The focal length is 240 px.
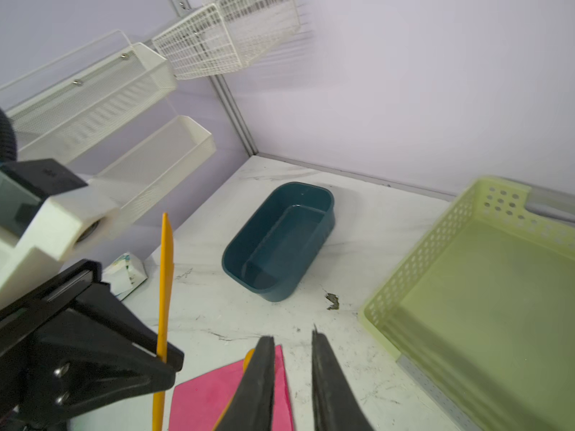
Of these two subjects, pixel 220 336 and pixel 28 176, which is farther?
pixel 220 336

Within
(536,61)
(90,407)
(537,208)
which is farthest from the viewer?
(537,208)

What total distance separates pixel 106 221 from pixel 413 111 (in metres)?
0.468

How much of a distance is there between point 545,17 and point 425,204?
283 mm

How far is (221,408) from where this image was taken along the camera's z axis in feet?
1.229

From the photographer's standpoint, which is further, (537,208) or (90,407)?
(537,208)

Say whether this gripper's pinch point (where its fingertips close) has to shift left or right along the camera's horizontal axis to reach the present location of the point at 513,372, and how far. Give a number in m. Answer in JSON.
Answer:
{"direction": "right", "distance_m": 0.264}

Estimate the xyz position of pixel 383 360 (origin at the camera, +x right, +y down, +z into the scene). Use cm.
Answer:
(13.4, 18.9, 34.2)

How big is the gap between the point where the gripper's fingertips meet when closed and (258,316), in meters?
0.383

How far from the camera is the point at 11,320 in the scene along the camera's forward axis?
138 millimetres

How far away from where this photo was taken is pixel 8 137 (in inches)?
5.72

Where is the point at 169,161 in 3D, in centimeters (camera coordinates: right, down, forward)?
(-32.9, -14.2, 67.5)

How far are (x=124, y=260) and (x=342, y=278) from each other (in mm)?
538

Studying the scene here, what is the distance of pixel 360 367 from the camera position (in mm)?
346

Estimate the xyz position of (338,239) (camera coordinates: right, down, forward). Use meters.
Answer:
(0.105, 0.046, 0.496)

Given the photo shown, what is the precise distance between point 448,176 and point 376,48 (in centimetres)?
25.9

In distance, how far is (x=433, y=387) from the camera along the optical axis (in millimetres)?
245

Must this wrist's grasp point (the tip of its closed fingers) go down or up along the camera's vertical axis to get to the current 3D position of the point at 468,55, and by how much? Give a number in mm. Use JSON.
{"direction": "up", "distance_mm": 254}

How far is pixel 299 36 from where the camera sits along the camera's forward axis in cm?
47.2

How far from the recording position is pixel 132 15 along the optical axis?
55.9cm

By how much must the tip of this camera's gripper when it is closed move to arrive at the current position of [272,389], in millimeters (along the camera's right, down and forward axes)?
(-5, 5, -16)

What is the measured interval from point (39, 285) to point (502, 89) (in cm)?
53.1

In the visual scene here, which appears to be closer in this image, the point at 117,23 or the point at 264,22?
the point at 264,22

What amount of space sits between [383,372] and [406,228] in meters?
0.235

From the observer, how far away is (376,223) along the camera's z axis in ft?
1.599

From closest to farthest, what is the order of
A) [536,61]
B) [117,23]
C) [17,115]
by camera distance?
[536,61] < [17,115] < [117,23]

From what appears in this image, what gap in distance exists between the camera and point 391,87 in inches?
16.59
